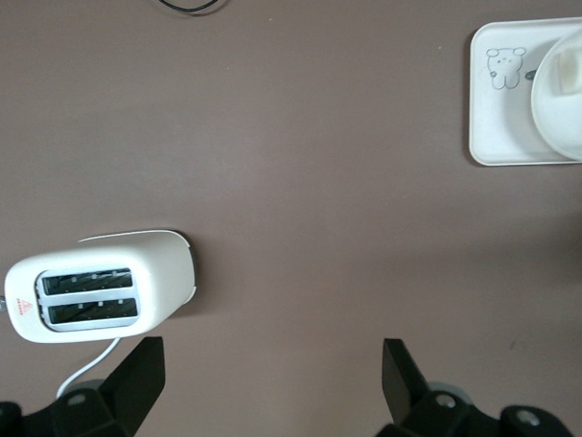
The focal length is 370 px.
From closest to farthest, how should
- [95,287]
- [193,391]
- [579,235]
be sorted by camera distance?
[95,287], [579,235], [193,391]

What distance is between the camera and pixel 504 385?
2.085ft

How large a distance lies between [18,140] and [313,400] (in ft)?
2.30

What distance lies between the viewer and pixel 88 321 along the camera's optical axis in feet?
1.77

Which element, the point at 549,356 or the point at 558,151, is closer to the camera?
the point at 558,151

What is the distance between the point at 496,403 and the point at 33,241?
87.8cm

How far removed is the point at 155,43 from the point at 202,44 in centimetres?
8.1

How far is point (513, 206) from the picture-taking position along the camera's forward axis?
604 mm

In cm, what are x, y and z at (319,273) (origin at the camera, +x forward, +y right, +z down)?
(64.1, 5.0, 9.5)

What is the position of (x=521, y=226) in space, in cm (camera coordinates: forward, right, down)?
(60.6, 38.1, 1.4)

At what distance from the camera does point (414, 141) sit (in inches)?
23.87

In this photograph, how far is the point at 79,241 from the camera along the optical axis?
0.66 metres

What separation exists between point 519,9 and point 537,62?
0.09 meters

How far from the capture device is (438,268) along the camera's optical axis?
2.047ft

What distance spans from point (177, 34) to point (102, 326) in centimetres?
47.8

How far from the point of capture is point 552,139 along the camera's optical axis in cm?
57.5

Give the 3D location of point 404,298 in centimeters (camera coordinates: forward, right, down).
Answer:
(63.4, 19.4, 13.8)

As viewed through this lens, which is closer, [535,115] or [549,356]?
[535,115]

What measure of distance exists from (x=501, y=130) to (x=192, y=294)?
58.4cm

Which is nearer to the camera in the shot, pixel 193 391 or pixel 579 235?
pixel 579 235

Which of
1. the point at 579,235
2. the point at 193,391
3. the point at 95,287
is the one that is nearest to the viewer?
the point at 95,287

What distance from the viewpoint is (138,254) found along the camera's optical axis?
0.51 meters

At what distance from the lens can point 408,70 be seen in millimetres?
597
